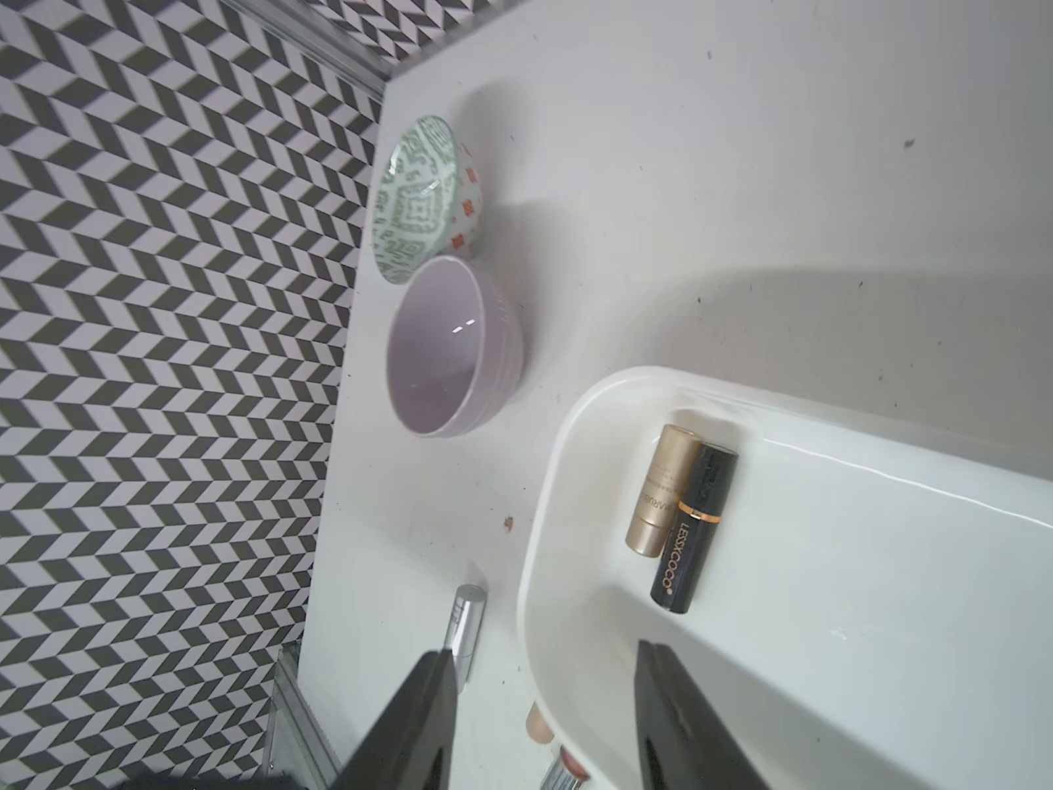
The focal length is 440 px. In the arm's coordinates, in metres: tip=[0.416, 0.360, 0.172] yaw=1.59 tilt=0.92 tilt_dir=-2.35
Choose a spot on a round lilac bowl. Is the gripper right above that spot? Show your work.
Round lilac bowl: at (455, 341)
Going straight down, the gripper lands at: (747, 567)
Error right in the image: about -0.191 m
Error up in the image: about 0.135 m
Image right, in the arm's axes = (cos(yaw), sin(yaw)) = (cos(1.59), sin(1.59)) = (-0.019, 1.000)
Image up, in the arm's axes = (-sin(yaw), cos(yaw)) = (-1.000, -0.019)
Move = error right * image right + error up * image up = -0.191 * (-0.019, 1.000) + 0.135 * (-1.000, -0.019) = (-0.131, -0.194) m
Goal = tip + move = (0.416, 0.360) + (-0.131, -0.194) = (0.285, 0.166) m
Distance to move = sqrt((-0.131)^2 + (-0.194)^2) = 0.234 m
Lined up (within 0.02 m)? 0.234 >= 0.02, so no
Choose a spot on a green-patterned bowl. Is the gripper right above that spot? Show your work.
Green-patterned bowl: at (428, 201)
Going straight down, the gripper lands at: (747, 567)
Error right in the image: about -0.226 m
Error up in the image: about 0.256 m
Image right, in the arm's axes = (cos(yaw), sin(yaw)) = (cos(1.59), sin(1.59)) = (-0.019, 1.000)
Image up, in the arm's axes = (-sin(yaw), cos(yaw)) = (-1.000, -0.019)
Move = error right * image right + error up * image up = -0.226 * (-0.019, 1.000) + 0.256 * (-1.000, -0.019) = (-0.252, -0.231) m
Goal = tip + move = (0.416, 0.360) + (-0.252, -0.231) = (0.164, 0.129) m
Distance to move = sqrt((-0.252)^2 + (-0.231)^2) = 0.342 m
Lined up (within 0.02 m)? 0.342 >= 0.02, so no
